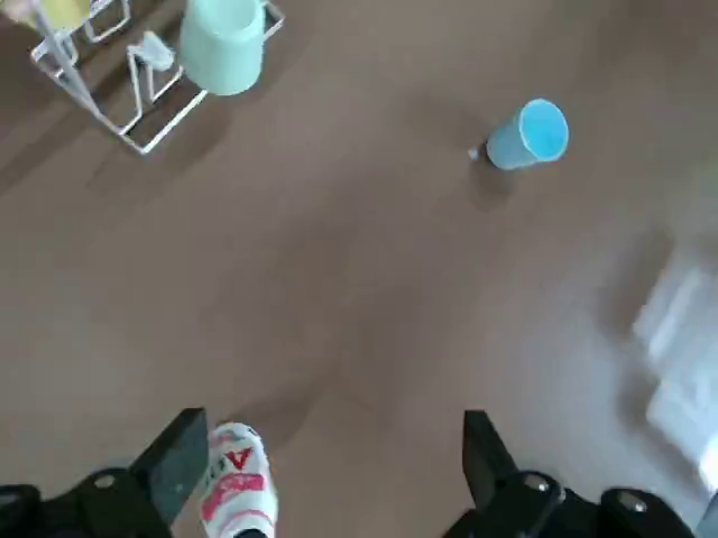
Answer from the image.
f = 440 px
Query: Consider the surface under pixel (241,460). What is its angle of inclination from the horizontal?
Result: 88 deg
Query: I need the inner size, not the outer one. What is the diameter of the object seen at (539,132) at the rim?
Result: 7.0 centimetres
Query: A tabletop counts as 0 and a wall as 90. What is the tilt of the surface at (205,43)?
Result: 84 deg
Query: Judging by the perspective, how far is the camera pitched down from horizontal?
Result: 70 deg
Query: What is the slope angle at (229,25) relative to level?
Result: 4 deg
